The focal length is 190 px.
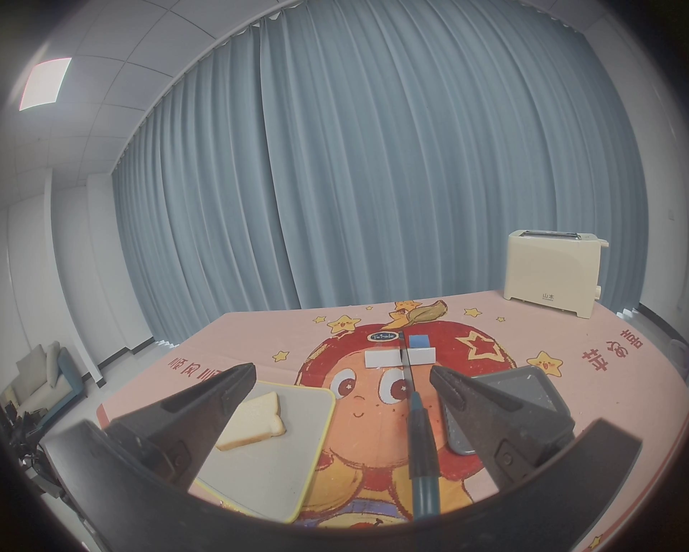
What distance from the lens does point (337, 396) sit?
0.246 metres

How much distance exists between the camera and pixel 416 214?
0.869m

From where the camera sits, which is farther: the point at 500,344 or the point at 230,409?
the point at 500,344

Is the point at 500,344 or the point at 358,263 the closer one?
the point at 500,344

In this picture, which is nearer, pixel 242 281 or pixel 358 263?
pixel 358 263

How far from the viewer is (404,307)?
18.64 inches

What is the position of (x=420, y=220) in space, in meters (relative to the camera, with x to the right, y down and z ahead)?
(0.376, -0.276, 0.873)

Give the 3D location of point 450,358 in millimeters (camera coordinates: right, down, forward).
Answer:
(172, 135, 264)

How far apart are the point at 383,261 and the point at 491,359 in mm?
780

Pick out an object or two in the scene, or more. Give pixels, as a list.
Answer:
- knife (421,446)

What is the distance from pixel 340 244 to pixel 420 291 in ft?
1.689

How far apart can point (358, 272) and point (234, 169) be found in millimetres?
1009

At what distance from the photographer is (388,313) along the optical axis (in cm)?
46.4

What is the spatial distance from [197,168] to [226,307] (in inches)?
43.64

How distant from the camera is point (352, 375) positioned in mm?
284

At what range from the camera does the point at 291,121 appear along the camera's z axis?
0.850m

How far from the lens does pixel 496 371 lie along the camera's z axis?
0.209m

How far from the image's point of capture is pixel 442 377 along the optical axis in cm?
8.5
